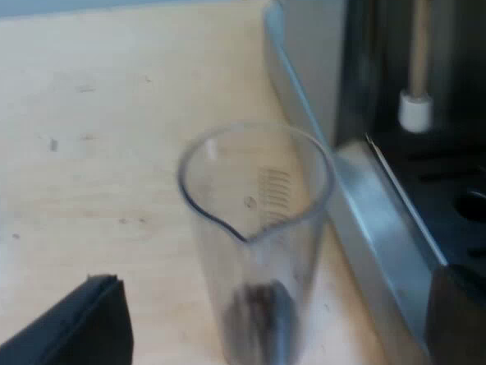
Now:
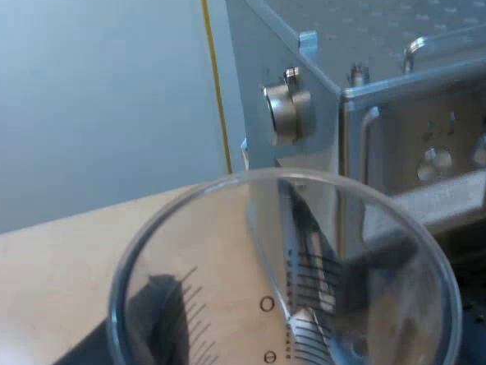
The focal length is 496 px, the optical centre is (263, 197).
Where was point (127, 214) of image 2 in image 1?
[98, 27]
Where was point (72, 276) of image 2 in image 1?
[3, 88]
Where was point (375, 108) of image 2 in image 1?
out of view
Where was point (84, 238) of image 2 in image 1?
[31, 47]
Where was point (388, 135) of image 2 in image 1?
out of view
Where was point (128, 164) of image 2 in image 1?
hidden
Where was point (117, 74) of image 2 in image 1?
out of view
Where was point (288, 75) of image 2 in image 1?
out of view
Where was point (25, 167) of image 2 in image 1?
out of view
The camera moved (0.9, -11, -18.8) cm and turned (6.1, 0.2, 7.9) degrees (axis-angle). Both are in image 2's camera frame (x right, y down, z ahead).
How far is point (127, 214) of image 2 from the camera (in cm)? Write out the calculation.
Same point in image 1: (98, 27)
Lens distortion: small
With the camera's turn undone = (98, 27) rotated by (-6.1, -0.2, -7.9) degrees = (83, 107)
Disparity in y = 107 - 214 = -107 px
Pixels from centre = 107 - 197 = -90 px
Depth = (focal length × move down - pixels from centre × move ahead) / disparity = (496 × (-11) - (-90) × (-18.8)) / (-107) = (-5456 - 1692) / (-107) = -7148 / (-107) = 66.8 cm
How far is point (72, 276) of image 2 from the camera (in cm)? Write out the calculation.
Same point in image 1: (3, 88)
Lens distortion: small
With the camera's turn undone = (3, 88) rotated by (-6.1, -0.2, -7.9) degrees = (-4, 178)
Disparity in y = 178 - 276 = -98 px
Pixels from centre = 178 - 197 = -19 px
Depth = (focal length × move down - pixels from centre × move ahead) / disparity = (496 × (-11) - (-19) × (-18.8)) / (-98) = (-5456 - 357.2) / (-98) = -5813.2 / (-98) = 59.3 cm
